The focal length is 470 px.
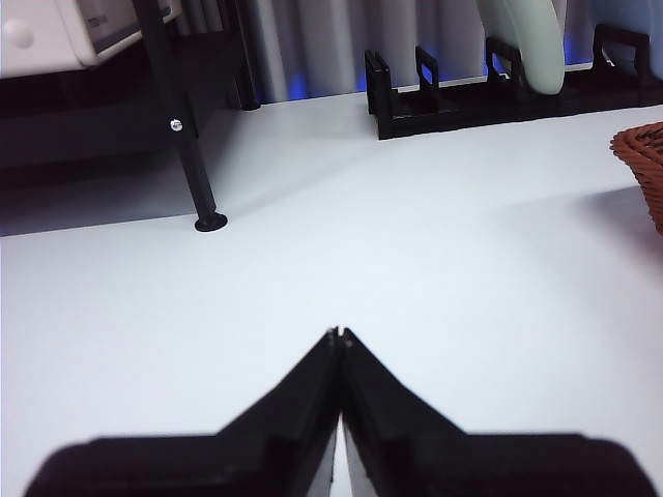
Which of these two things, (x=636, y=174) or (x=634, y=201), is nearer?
(x=636, y=174)

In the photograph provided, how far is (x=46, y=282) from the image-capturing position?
0.372 m

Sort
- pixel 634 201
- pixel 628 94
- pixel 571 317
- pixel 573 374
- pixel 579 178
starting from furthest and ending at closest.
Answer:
1. pixel 628 94
2. pixel 579 178
3. pixel 634 201
4. pixel 571 317
5. pixel 573 374

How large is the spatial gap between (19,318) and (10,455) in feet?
0.412

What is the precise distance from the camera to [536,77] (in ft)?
1.718

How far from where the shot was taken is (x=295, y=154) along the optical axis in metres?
0.544

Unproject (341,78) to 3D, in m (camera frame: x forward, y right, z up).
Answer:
(0.732, 0.003, 0.266)

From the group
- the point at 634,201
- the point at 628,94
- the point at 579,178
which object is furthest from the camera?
the point at 628,94

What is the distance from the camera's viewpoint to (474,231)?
14.50 inches

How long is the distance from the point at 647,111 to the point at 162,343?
0.565m

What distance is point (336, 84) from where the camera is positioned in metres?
0.741

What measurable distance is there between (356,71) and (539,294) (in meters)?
0.543

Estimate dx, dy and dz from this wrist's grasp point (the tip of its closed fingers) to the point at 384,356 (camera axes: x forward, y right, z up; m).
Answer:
(0.137, 0.026, -0.035)

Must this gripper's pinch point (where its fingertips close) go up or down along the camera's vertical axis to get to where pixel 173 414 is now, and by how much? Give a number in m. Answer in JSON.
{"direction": "down", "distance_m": 0.061}

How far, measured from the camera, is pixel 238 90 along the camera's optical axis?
71.8 cm

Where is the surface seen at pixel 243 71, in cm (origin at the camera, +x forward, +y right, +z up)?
(70.4, -14.3, 26.5)

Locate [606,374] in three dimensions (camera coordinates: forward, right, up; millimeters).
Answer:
(244, 138, -65)

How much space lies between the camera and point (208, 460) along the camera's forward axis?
0.053m

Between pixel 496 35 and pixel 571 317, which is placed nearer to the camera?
pixel 571 317

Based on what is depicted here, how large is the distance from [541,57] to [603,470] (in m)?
0.539

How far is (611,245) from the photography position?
33.4 centimetres

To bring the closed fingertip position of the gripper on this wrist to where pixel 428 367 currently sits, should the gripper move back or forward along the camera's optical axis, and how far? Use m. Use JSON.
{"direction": "forward", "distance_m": 0.128}

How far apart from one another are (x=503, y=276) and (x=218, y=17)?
58.5 cm

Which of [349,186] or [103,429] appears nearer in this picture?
[103,429]

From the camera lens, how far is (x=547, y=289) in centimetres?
30.3

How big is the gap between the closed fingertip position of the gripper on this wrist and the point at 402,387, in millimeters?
40

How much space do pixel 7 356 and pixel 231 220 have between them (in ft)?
0.639
